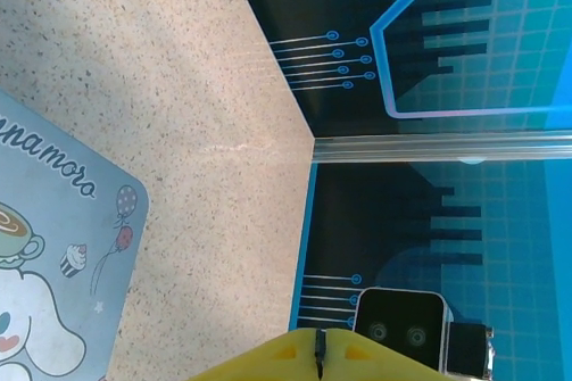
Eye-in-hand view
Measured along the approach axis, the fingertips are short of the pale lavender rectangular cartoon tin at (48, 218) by nine centimetres.
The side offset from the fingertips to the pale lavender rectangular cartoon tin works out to twelve centimetres left.
